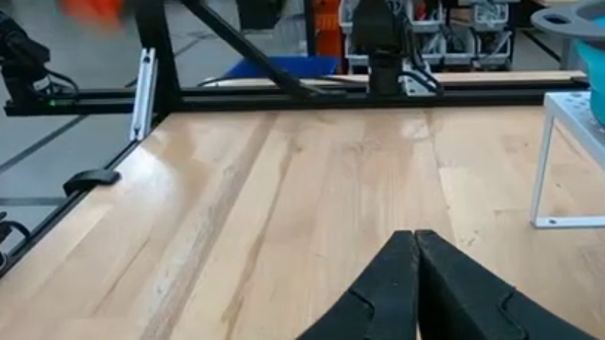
**So how much further back is pixel <231, 86> than pixel <379, 319>, then, in m? Answer in JSON.**
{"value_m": 0.801}

**In this image, is pixel <8, 248> over 0.7m away from the camera? Answer in JSON.**
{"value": false}

**From where this photo was taken, how far away is pixel <344, 171>, in m? Answer in JSON.**
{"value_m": 0.598}

**Distance of pixel <376, 293> relative to pixel <8, 248>, in m? Answer in JSON.**
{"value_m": 0.543}

**I need to know which is nearer the camera, pixel <376, 293> or pixel <15, 196>. Answer in JSON.**
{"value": "pixel <376, 293>"}

**Say how far pixel <448, 119> is from pixel <15, 196>. In m, please. Answer in JSON.**
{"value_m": 2.278}

**distance from camera to pixel <448, 119>, in m? Answer in JSON.**
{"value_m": 0.718}

